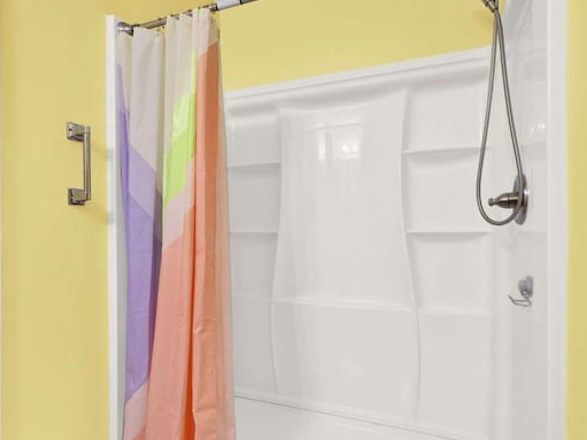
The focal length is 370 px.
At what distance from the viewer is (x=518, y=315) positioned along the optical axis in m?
1.24

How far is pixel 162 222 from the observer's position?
125cm

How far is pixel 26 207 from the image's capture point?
1044 millimetres

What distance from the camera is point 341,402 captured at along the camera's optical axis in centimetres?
180

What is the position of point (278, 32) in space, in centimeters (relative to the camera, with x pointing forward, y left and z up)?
(195, 8, 98)

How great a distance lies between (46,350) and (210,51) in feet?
3.42

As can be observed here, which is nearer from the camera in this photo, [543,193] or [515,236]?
[543,193]

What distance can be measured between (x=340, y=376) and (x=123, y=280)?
113 cm

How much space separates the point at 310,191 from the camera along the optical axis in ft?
6.25

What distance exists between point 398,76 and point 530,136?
2.52ft

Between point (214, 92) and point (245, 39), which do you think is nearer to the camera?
point (214, 92)

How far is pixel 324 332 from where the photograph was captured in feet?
6.08

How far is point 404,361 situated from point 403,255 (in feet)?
1.60

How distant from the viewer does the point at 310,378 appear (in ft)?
6.14

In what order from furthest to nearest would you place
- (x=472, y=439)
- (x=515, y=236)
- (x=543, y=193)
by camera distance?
(x=472, y=439) → (x=515, y=236) → (x=543, y=193)

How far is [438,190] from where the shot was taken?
1.68 metres

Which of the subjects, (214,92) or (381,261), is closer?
(214,92)

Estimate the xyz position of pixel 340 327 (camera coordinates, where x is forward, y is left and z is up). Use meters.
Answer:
(1.82, -0.24, -0.54)

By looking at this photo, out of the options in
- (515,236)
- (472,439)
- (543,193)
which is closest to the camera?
(543,193)

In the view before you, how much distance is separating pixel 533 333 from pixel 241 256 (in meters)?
1.45

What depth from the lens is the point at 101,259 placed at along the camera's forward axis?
1.26 meters

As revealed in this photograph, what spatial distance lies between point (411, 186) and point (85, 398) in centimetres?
153

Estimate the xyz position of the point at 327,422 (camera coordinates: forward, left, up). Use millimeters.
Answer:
(1760, -168, -979)
